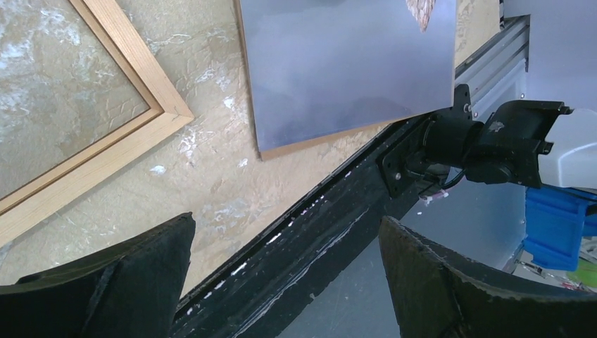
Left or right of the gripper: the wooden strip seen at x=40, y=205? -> left
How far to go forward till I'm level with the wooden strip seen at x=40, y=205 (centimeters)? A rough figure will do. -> 2
